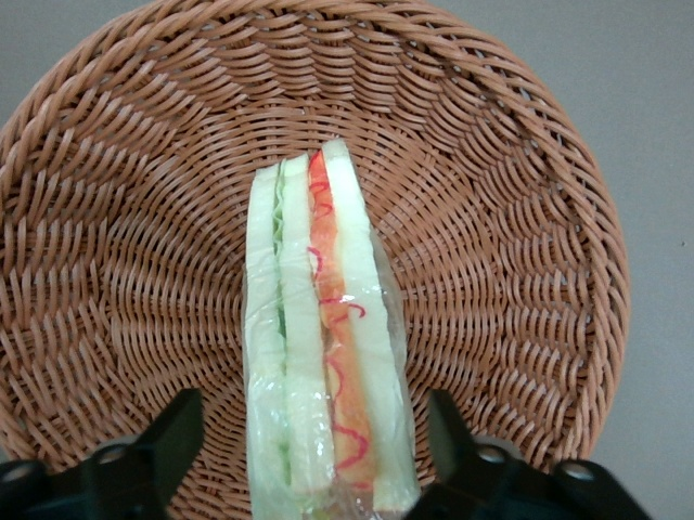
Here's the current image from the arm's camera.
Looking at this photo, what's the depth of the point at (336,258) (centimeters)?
14.5 cm.

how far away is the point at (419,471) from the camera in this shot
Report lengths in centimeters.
23.4 cm.

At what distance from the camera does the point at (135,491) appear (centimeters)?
8.8 cm.

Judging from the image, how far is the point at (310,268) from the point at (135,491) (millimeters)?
80 mm.

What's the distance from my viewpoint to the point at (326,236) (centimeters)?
15.0 cm.

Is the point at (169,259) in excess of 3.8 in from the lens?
Yes.

